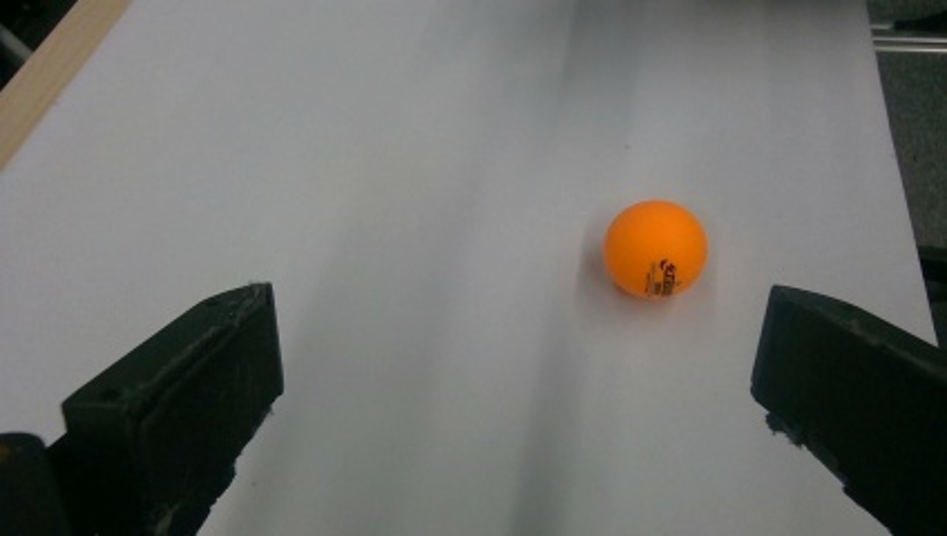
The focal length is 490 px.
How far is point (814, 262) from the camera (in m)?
0.204
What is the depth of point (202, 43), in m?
0.345
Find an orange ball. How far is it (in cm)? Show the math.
Location: (655, 240)
Endpoints: (604, 250), (706, 250)
Size in the image = 706 - 604 = 102 px
True size ≈ 3.8 cm
Depth = focal length × true size / size in the image = 490 × 3.8 / 102 = 18.3 cm
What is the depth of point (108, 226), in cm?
27.7
